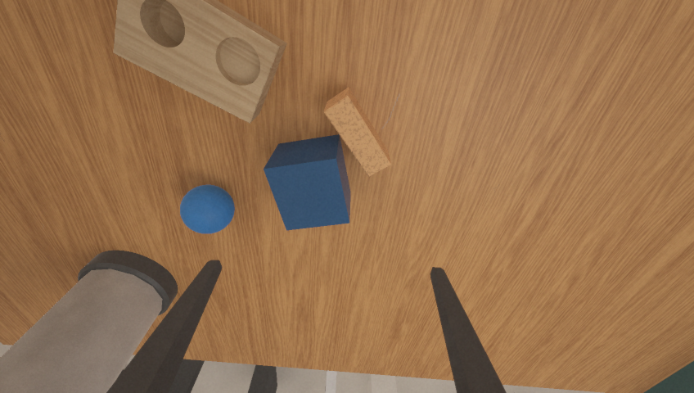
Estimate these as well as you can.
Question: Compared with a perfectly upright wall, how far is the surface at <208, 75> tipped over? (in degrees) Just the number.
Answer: 90

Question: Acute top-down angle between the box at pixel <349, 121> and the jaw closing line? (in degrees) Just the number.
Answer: 56

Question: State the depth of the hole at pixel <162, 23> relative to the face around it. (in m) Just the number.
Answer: 0.018

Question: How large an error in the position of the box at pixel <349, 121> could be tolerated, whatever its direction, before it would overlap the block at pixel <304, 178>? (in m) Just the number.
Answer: 0.006

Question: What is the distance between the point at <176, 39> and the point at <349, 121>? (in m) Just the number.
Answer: 0.119

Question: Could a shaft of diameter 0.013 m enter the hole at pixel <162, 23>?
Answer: Yes.

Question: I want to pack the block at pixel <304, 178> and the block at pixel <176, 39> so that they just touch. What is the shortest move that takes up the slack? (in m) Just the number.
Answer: 0.025

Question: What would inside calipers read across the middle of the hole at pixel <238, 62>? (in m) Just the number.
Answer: 0.026

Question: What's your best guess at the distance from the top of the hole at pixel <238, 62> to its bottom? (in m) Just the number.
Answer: 0.007

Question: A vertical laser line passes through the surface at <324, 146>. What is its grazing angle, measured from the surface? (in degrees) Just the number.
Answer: 0

